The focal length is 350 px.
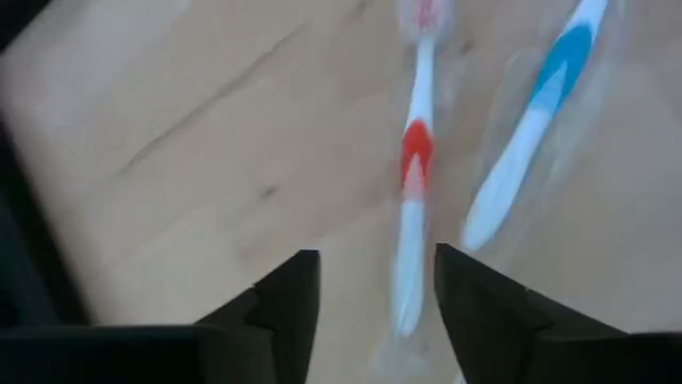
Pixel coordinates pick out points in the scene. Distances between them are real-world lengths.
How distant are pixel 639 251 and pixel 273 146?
155mm

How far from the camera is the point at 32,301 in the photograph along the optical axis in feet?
0.612

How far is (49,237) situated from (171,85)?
117 mm

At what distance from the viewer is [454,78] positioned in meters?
0.142

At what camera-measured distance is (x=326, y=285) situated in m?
0.159

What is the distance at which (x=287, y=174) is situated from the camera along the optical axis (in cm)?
16.2

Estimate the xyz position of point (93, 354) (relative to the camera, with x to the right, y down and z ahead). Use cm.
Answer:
(-2.7, 1.7, 3.6)

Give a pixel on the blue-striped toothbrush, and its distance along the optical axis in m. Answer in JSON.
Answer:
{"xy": [529, 139], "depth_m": 0.134}

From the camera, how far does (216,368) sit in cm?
3.9

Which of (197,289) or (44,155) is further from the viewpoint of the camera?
(44,155)

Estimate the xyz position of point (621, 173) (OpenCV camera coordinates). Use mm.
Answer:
(105, -8, 129)

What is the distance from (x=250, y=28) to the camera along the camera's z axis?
0.536 ft

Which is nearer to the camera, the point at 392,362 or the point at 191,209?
the point at 392,362

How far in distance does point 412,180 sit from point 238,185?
0.275 ft

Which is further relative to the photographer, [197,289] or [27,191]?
[27,191]

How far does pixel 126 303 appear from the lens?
0.614ft

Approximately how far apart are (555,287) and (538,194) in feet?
0.123

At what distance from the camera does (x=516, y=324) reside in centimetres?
6.3
